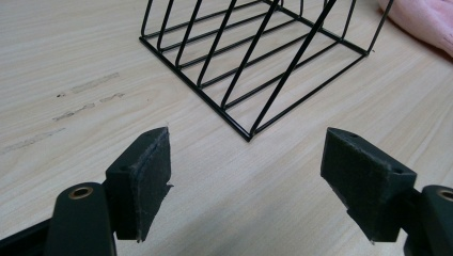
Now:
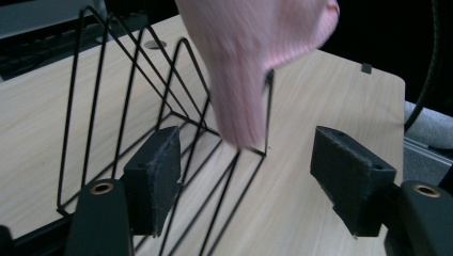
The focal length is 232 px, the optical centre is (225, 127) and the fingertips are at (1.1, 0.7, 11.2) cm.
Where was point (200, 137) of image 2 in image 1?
[291, 22]
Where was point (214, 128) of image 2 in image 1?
[311, 21]
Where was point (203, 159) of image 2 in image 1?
[288, 40]
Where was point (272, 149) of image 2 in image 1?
[376, 54]
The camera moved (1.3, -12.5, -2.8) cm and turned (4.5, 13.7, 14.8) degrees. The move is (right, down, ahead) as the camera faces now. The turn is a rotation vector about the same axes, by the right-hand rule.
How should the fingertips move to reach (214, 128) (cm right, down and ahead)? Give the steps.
Same point in image 1: (311, 21)
Lens distortion: small
With the camera's turn undone = (311, 21) rotated by (-4.5, -13.7, -14.8) degrees = (226, 36)
Disparity in y = 36 − 128 = -92 px
Pixels from centre = 36 − 127 = -91 px
Depth = (focal length × move down − pixels from centre × move ahead) ÷ disparity = (232 × (-12.5) − (-91) × (-2.8)) ÷ (-92) = (-2900 − 254.8) ÷ (-92) = -3154.8 ÷ (-92) = 34.3 cm
Right of the camera = (x − centre x) × depth ÷ focal length = (214 − 225) × 34.3 ÷ 232 = -1.6 cm
Down from the camera = (y − centre y) × depth ÷ focal length = (128 − 127) × 34.3 ÷ 232 = 0.1 cm
From the fingertips = (right, down, depth) − fingertips = (-1.6, 0.1, 34.3) − (1.1, 0.7, 11.2) = (-2.7, -0.6, 23.1) cm
Would the fingertips close on that exact spot? no
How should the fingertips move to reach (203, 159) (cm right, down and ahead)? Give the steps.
Same point in image 1: (288, 40)
Lens distortion: small
With the camera's turn undone = (288, 40) rotated by (-4.5, -13.7, -14.8) degrees = (210, 56)
Disparity in y = 56 − 159 = -103 px
Pixels from centre = 56 − 127 = -71 px
Depth = (focal length × move down − pixels from centre × move ahead) ÷ disparity = (232 × (-12.5) − (-71) × (-2.8)) ÷ (-103) = (-2900 − 198.8) ÷ (-103) = -3098.8 ÷ (-103) = 30.1 cm
Right of the camera = (x − centre x) × depth ÷ focal length = (203 − 225) × 30.1 ÷ 232 = -2.9 cm
Down from the camera = (y − centre y) × depth ÷ focal length = (159 − 127) × 30.1 ÷ 232 = 4.2 cm
From the fingertips = (right, down, depth) − fingertips = (-2.9, 4.2, 30.1) − (1.1, 0.7, 11.2) = (-4.0, 3.5, 18.9) cm
Would the fingertips close on that exact spot? no
